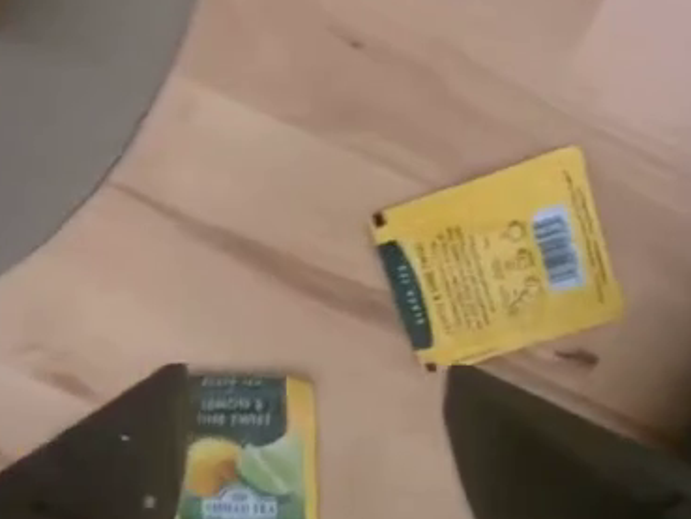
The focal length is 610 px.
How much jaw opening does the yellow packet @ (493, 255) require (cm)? 7.6 centimeters
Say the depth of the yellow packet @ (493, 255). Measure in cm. 22.1 centimeters
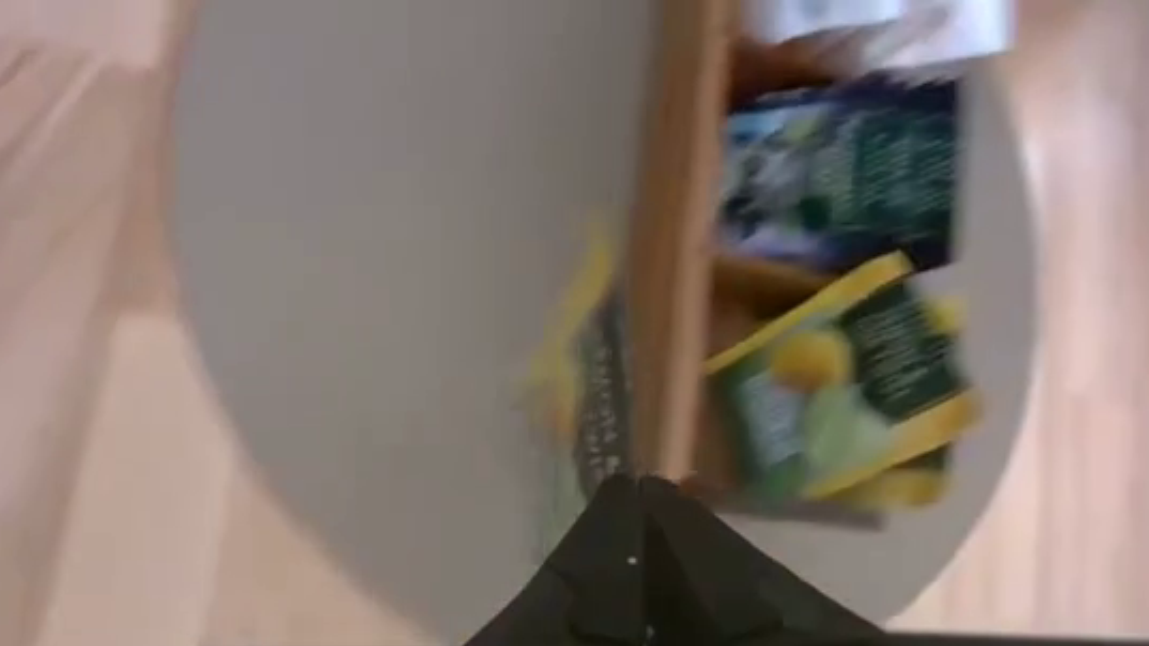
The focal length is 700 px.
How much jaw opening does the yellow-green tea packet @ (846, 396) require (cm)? 7.0 centimeters
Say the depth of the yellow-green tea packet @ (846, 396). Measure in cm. 21.0 centimeters
